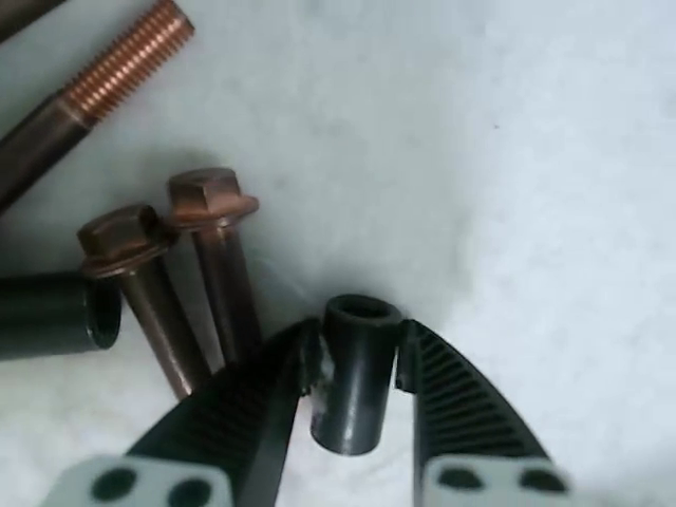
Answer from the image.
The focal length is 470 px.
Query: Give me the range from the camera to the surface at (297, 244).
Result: 11.7 cm
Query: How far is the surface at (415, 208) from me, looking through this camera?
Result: 11.6 cm
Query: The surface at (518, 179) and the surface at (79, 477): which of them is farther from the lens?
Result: the surface at (518, 179)
